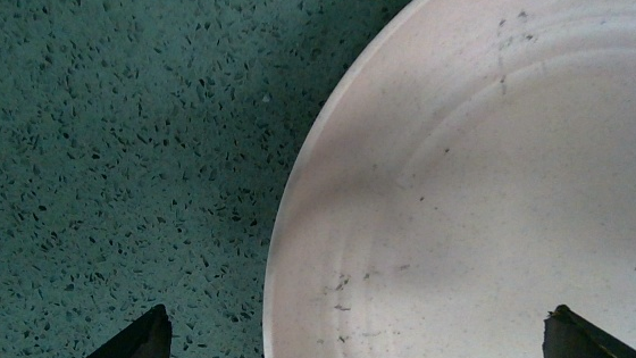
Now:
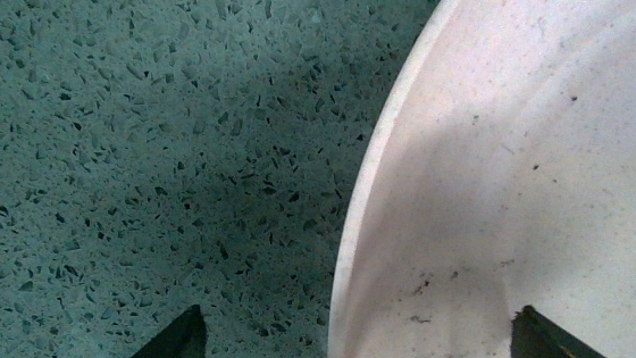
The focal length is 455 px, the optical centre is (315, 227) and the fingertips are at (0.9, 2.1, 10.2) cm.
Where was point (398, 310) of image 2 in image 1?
[324, 301]
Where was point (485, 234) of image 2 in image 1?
[387, 247]
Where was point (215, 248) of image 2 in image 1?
[199, 259]
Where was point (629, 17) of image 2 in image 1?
[482, 93]
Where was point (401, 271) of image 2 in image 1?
[326, 273]
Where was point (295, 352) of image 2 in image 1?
[257, 334]
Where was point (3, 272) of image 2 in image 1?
[54, 277]
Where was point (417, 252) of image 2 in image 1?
[337, 260]
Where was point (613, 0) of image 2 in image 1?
[469, 82]
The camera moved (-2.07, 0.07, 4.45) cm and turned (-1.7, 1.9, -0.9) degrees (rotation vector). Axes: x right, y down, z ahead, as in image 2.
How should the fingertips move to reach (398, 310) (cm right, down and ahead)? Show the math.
Match in image 1: (324, 301)
Lens distortion: small
With the camera's turn undone = (324, 301) rotated by (1.7, -1.9, 0.9) degrees = (308, 287)
Disparity in x = 308 − 398 = -90 px
Pixels from centre = 308 − 315 = -7 px
Depth = (focal length × move right − pixels from centre × move ahead) / disparity = (455 × (-2.07) − (-7) × 4.45) / (-90) = (-941.85 − (-31.15)) / (-90) = -910.7 / (-90) = 10.1 cm
Right of the camera = (x − centre x) × depth / focal length = (398 − 315) × 10.1 / 455 = 1.8 cm
Down from the camera = (y − centre y) × depth / focal length = (310 − 227) × 10.1 / 455 = 1.8 cm
Offset = (right, down, depth) − fingertips = (1.8, 1.8, 10.1) − (0.9, 2.1, 10.2) = (0.9, -0.3, -0.1) cm
Between the fingers? yes
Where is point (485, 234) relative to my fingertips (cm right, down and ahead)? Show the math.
Match in image 1: (387, 247)
Lens distortion: small
With the camera's turn undone = (387, 247) rotated by (1.7, -1.9, 0.9) degrees = (371, 234)
Disparity in x = 371 − 485 = -114 px
Pixels from centre = 371 − 315 = 56 px
Depth = (focal length × move right − pixels from centre × move ahead) / disparity = (455 × (-2.07) − 56 × 4.45) / (-114) = (-941.85 − 249.2) / (-114) = -1191.05 / (-114) = 10.4 cm
Right of the camera = (x − centre x) × depth / focal length = (485 − 315) × 10.4 / 455 = 3.9 cm
Down from the camera = (y − centre y) × depth / focal length = (234 − 227) × 10.4 / 455 = 0.2 cm
Offset = (right, down, depth) − fingertips = (3.9, 0.2, 10.4) − (0.9, 2.1, 10.2) = (3.0, -1.9, 0.2) cm
Between the fingers? maybe
